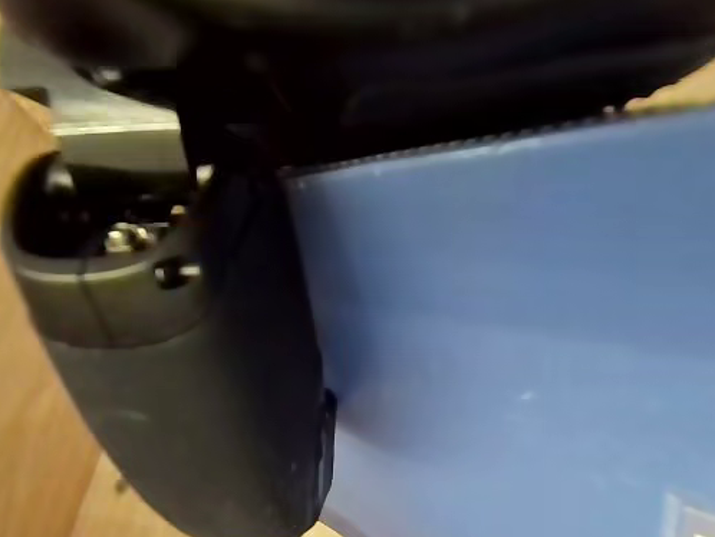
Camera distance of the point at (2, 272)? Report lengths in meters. Its depth is about 0.294 meters.
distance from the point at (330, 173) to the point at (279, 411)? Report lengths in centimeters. That's roughly 3.9 centimeters.
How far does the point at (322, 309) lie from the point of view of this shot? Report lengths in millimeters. It's 87 millimeters away.
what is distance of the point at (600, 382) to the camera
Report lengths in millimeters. Roughly 66 millimeters.
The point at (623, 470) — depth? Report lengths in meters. Its depth is about 0.073 meters.
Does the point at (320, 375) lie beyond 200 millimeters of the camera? no
